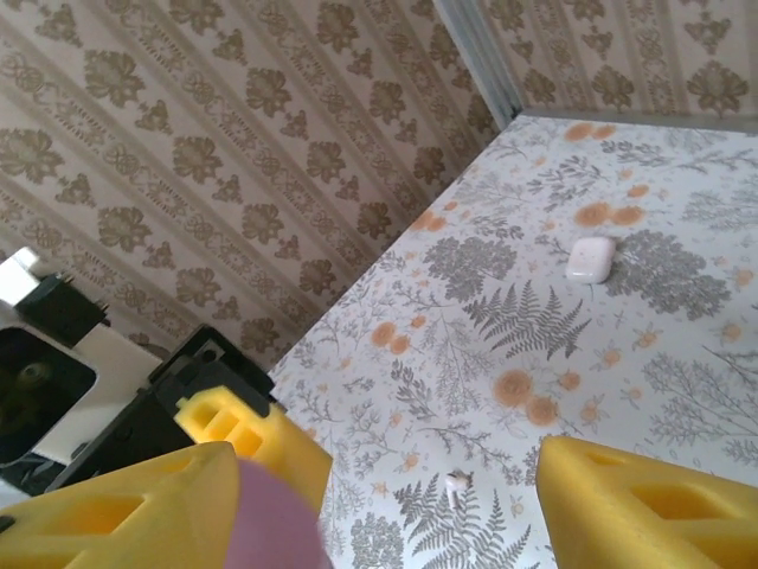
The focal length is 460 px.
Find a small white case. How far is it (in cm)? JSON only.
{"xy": [589, 257], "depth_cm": 49.3}
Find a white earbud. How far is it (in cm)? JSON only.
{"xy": [460, 481], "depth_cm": 43.1}
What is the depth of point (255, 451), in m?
0.151
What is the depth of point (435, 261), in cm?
67.4
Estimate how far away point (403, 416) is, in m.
0.529
